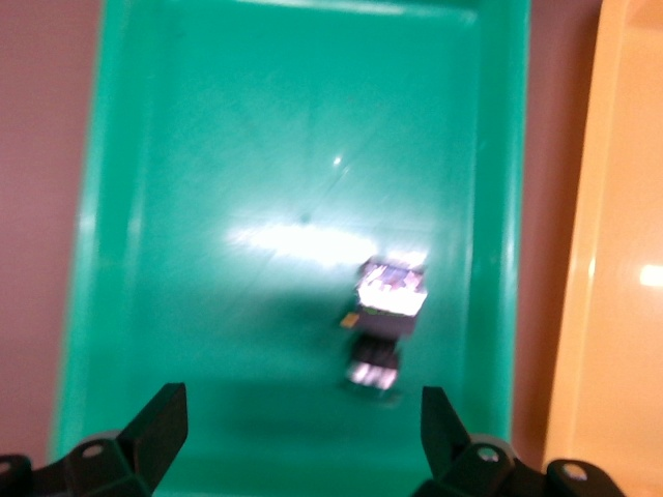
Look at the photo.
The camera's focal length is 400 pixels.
[request] What is the distance that the fingertips are from the yellow tray located at (606, 411)? Use mm. A rough figure will do. Don't use digits.
[reply] Two hundred three millimetres.
[request] To point the jaws dead-on at the green tray located at (280, 142), how much should they move horizontally and vertically in the gripper's frame? Use mm. A rough figure will do. Don't use digits.
[reply] Left by twenty-two millimetres, up by one hundred seventeen millimetres.
[request] What's the depth to the green tray located at (280, 142)? Use mm. A rough figure will do. Don't use digits.
[reply] Two hundred fifty-three millimetres.
